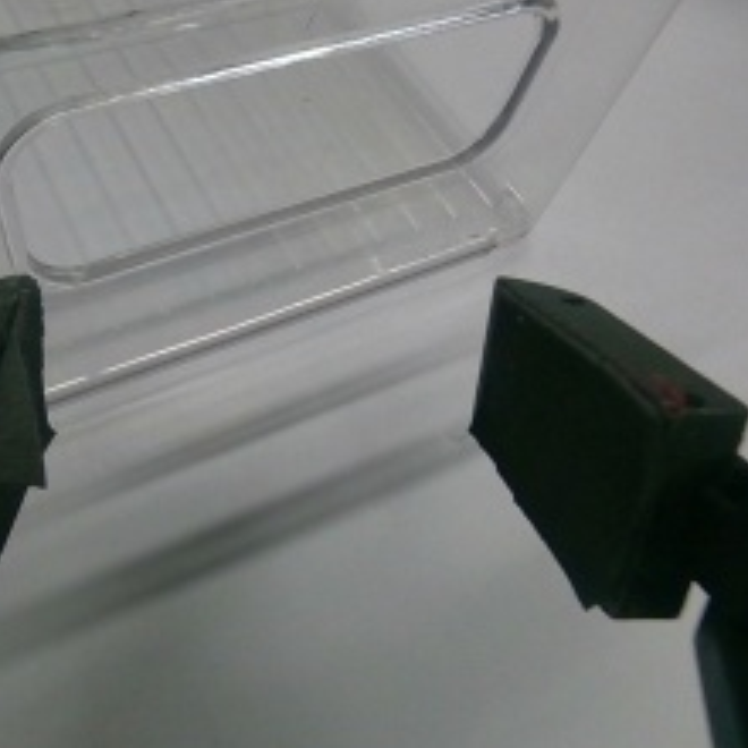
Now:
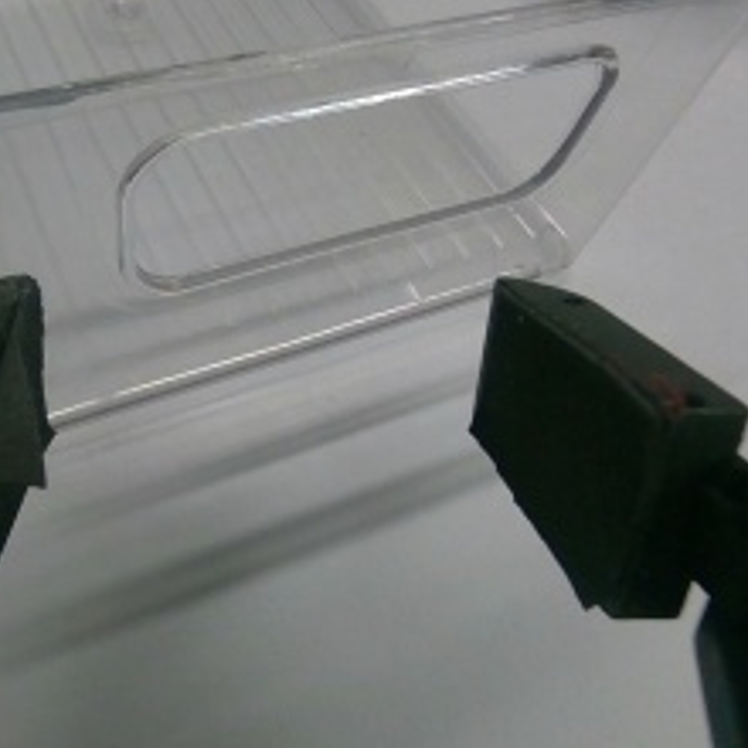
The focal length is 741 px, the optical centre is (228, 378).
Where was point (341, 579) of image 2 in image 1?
[284, 580]
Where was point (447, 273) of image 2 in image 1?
[398, 246]
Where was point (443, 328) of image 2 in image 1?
[400, 303]
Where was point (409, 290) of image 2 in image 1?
[357, 266]
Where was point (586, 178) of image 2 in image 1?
[538, 138]
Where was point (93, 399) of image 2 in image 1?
hidden
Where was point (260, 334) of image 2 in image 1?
[196, 320]
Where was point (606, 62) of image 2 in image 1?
[545, 11]
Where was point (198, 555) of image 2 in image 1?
[131, 562]
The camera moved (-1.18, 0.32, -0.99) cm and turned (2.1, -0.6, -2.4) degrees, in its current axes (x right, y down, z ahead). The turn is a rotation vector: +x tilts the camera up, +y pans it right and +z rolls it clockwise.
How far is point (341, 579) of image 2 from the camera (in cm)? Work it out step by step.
In image 1: (284, 580)
Lens distortion: small
Corrected for the turn = (284, 580) rotated by (-2.1, 0.6, 2.4) degrees = (283, 612)
Disparity in x = 283 − 341 = -58 px
Pixels from centre = 283 − 228 = 55 px
Depth = (focal length × move right − pixels from centre × move ahead) ÷ disparity = (741 × (-1.18) − 55 × (-0.99)) ÷ (-58) = (-874.38 − (-54.45)) ÷ (-58) = -819.93 ÷ (-58) = 14.1 cm
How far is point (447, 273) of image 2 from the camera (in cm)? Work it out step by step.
In image 1: (398, 246)
Lens distortion: small
Corrected for the turn = (398, 246) rotated by (-2.1, 0.6, 2.4) degrees = (410, 281)
Disparity in x = 410 − 447 = -37 px
Pixels from centre = 410 − 228 = 182 px
Depth = (focal length × move right − pixels from centre × move ahead) ÷ disparity = (741 × (-1.18) − 182 × (-0.99)) ÷ (-37) = (-874.38 − (-180.18)) ÷ (-37) = -694.2 ÷ (-37) = 18.8 cm
